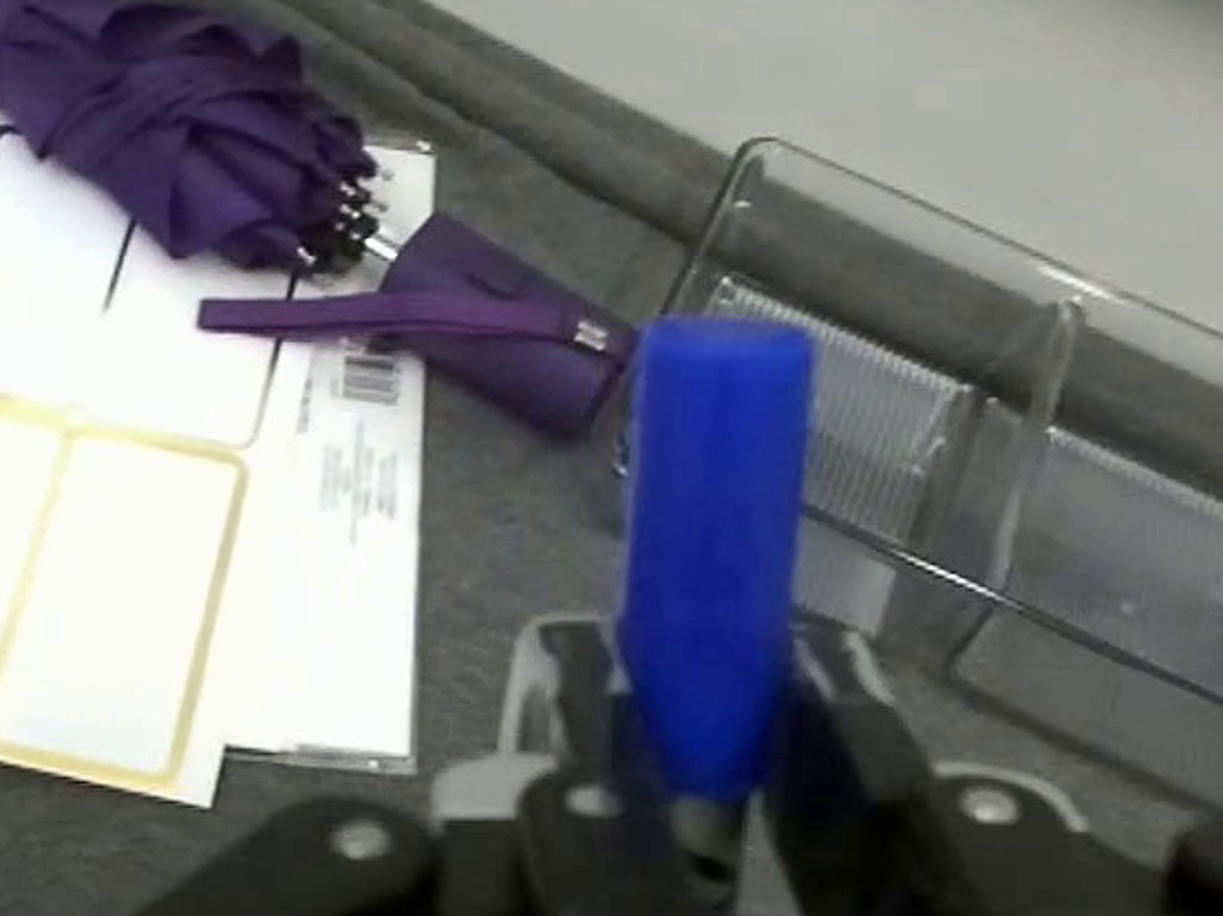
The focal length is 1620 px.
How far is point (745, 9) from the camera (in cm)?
55.6
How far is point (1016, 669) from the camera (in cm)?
46.5
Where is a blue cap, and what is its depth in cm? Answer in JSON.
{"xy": [716, 537], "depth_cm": 15.6}
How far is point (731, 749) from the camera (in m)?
0.158
